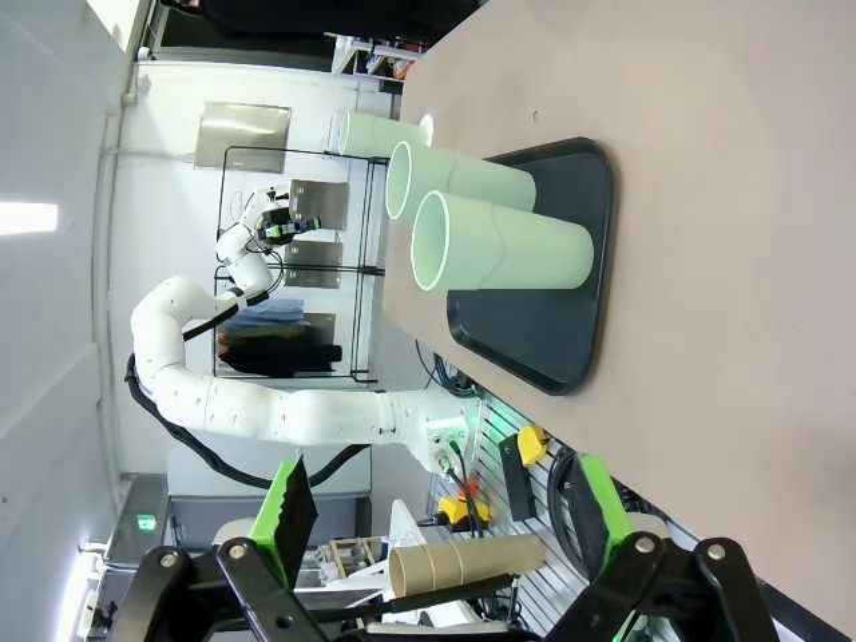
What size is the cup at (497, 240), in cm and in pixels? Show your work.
Real span ≈ 17.3 cm
Edges: (411, 240), (591, 240)
Span in the image = 591 - 411 = 180 px
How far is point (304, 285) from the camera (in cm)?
421.3
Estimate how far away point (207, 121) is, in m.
3.667
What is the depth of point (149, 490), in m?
4.176
